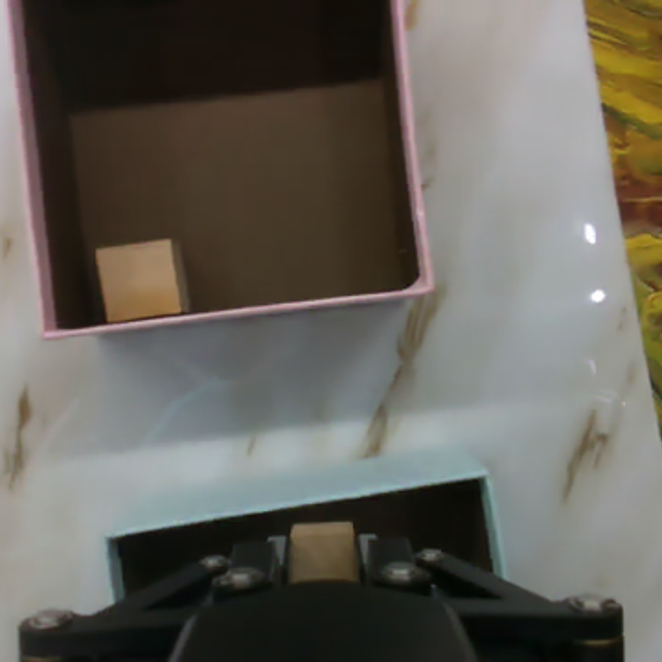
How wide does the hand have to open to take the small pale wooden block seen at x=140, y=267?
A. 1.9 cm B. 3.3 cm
B

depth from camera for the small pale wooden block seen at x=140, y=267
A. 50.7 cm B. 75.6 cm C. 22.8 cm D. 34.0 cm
D

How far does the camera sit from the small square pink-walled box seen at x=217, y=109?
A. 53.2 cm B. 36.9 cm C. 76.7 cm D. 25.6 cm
B

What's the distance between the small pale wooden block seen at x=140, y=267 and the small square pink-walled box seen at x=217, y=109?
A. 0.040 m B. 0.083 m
B

